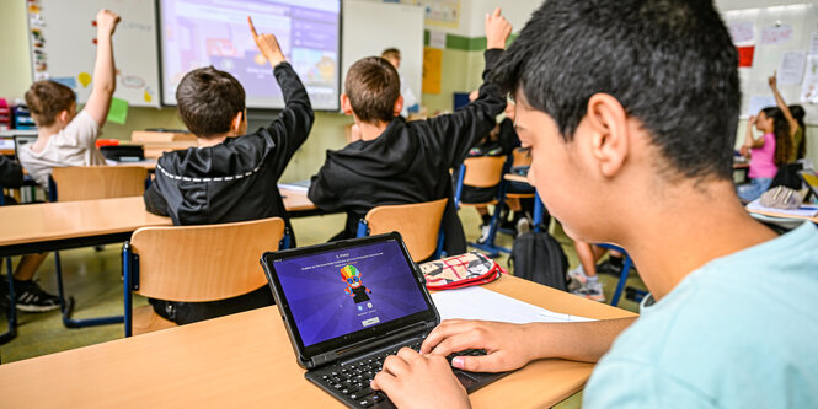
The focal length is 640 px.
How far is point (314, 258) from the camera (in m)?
0.958
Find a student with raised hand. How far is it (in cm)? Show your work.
Position in the image: (229, 165)
Edges: (187, 322), (263, 35)
Size in pixels = √((263 − 187)² + (322 − 35)²) = 297 px
Physical size ≈ 78.8 cm
Depth = focal length × physical size ÷ size in pixels = 640 × 78.8 ÷ 297 = 169.8 cm
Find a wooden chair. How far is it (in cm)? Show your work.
Position in the image: (194, 265)
Edges: (126, 289), (283, 233)
Size in pixels = √((283 − 126)² + (289 − 233)²) = 167 px
Physical size ≈ 37.1 cm
Depth = focal length × physical size ÷ size in pixels = 640 × 37.1 ÷ 167 = 142.2 cm
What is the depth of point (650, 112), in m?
0.706
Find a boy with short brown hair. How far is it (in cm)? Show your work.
Position in the image: (404, 145)
Edges: (325, 209), (509, 32)
Size in pixels = √((509 − 325)² + (209 − 32)²) = 255 px
Physical size ≈ 76.2 cm
Depth = focal length × physical size ÷ size in pixels = 640 × 76.2 ÷ 255 = 191.2 cm
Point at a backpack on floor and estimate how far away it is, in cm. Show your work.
Position in the image: (540, 259)
Edges: (516, 238), (567, 284)
Size in pixels = √((567 − 516)² + (284 − 238)²) = 69 px
Physical size ≈ 25.8 cm
Depth = focal length × physical size ÷ size in pixels = 640 × 25.8 ÷ 69 = 239.3 cm
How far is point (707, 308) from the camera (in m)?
0.634
